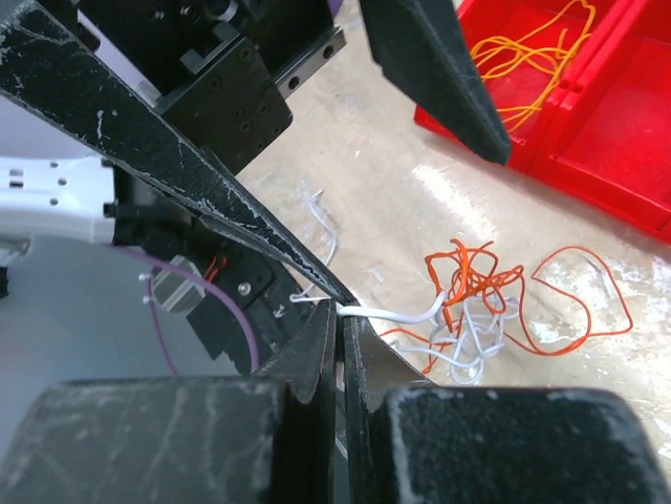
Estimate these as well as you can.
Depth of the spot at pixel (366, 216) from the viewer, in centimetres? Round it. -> Close to 43 centimetres.
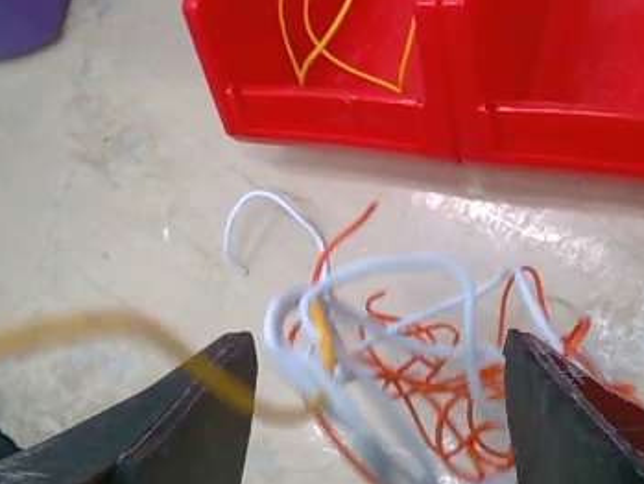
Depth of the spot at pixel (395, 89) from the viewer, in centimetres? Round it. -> Close to 34 centimetres.
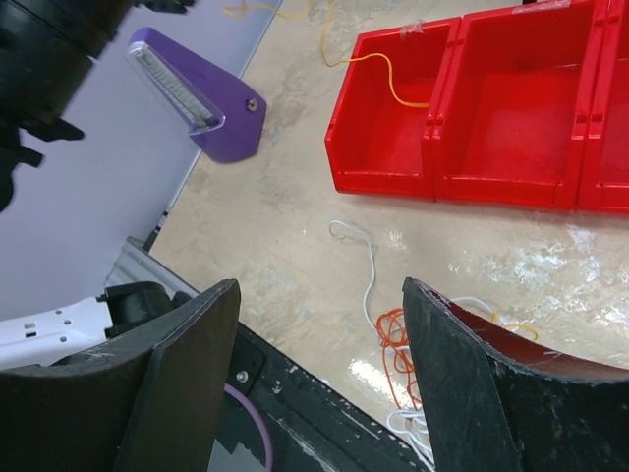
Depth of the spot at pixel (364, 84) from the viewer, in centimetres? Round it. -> Close to 46 centimetres.
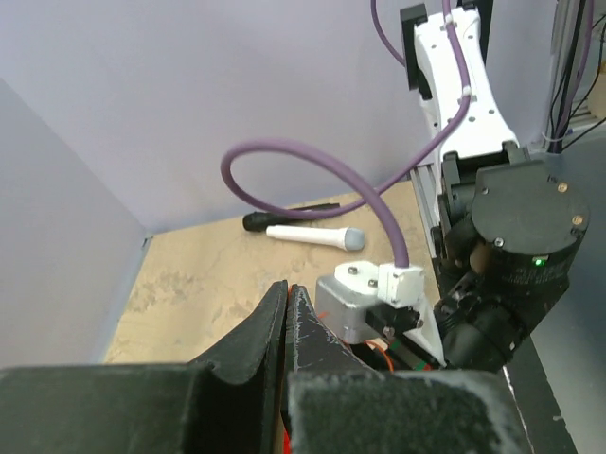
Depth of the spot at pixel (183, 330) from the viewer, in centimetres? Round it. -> Close to 77 centimetres.
